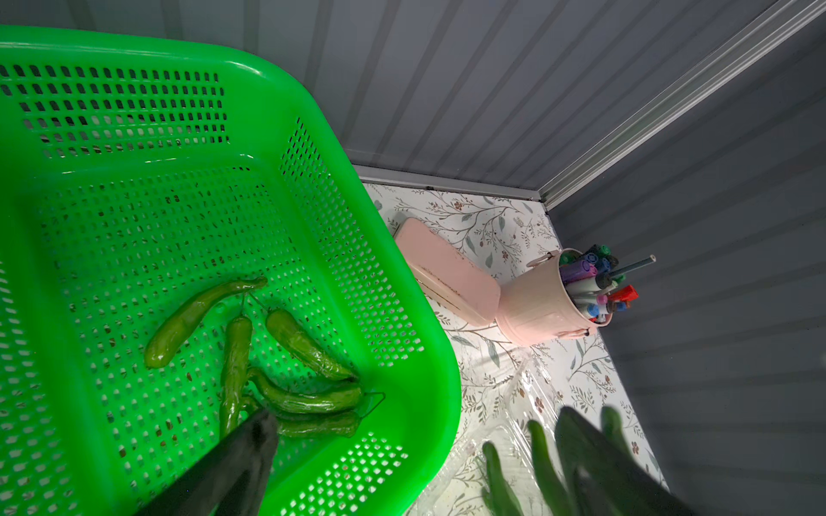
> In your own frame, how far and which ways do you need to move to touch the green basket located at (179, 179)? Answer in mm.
The end effector reaches the green basket located at (179, 179) with its fingertips after moving 230 mm to the left, 23 mm up and 225 mm forward.
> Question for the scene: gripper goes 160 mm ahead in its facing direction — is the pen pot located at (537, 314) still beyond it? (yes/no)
Yes.
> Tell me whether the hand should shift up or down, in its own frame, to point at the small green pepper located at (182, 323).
To aim directly at the small green pepper located at (182, 323), the end effector must shift, in its own frame, down.
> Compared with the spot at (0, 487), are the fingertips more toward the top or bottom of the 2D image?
The fingertips are nearer the top of the 2D image than the spot at (0, 487).
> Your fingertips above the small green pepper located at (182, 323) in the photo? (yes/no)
No.
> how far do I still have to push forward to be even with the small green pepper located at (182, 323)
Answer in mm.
In the gripper's forward direction, the gap from the tips to the small green pepper located at (182, 323) measures 117 mm.
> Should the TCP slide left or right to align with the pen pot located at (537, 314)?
To reach the pen pot located at (537, 314), the hand has to go right.
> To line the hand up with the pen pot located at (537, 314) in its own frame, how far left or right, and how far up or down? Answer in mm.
To line the gripper up with the pen pot located at (537, 314) in its own frame, it should move 156 mm to the right and 133 mm down.
